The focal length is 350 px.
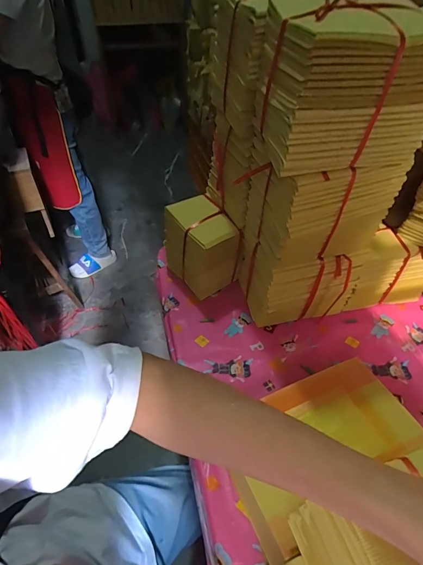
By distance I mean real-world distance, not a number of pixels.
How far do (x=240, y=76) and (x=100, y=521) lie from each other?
648 millimetres

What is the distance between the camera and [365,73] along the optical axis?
32.3 cm

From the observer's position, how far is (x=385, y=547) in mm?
214

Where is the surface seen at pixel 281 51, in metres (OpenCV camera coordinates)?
(0.071, -0.231, 0.349)

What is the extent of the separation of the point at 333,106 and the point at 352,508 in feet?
1.082

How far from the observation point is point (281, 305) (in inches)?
22.40

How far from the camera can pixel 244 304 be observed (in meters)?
0.644

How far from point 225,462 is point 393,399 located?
0.335m

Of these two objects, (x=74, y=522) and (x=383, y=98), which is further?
(x=74, y=522)

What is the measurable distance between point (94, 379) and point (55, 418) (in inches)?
1.47

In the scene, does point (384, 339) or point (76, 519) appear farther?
point (384, 339)

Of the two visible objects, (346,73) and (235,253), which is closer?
(346,73)

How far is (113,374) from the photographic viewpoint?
0.861 feet

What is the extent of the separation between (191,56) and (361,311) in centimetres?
174.2

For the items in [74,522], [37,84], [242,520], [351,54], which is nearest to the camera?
[351,54]

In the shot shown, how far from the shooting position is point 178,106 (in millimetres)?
2313

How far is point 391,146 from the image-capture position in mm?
389

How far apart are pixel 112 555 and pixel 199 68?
6.393 feet

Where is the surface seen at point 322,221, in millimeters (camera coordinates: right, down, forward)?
(142, -78, 446)

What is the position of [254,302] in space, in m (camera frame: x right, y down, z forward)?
(0.075, 0.034, 0.602)

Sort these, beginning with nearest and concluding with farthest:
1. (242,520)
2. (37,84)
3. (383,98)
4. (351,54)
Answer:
(351,54), (383,98), (242,520), (37,84)

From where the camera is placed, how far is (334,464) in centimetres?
19.7

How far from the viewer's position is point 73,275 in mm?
1713
